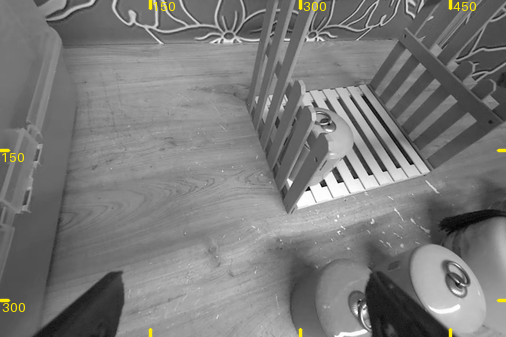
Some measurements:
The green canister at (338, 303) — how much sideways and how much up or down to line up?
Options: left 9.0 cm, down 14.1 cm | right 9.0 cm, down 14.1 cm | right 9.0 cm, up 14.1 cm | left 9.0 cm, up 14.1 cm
right 9.0 cm, down 14.1 cm

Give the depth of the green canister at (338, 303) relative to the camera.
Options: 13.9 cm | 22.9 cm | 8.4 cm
22.9 cm

